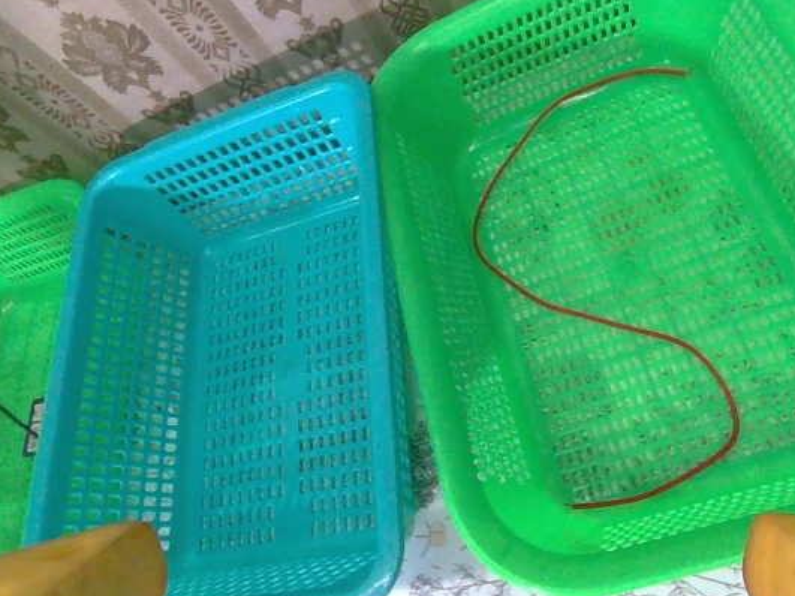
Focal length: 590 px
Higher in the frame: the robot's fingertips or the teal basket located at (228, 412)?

the teal basket located at (228, 412)

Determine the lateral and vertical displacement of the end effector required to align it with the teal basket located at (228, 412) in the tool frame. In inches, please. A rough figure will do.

left: 7 in, down: 8 in

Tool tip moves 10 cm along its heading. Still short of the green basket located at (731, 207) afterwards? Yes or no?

yes

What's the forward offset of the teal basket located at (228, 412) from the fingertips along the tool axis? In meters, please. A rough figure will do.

0.33 m

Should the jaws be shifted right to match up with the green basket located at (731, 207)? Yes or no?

yes

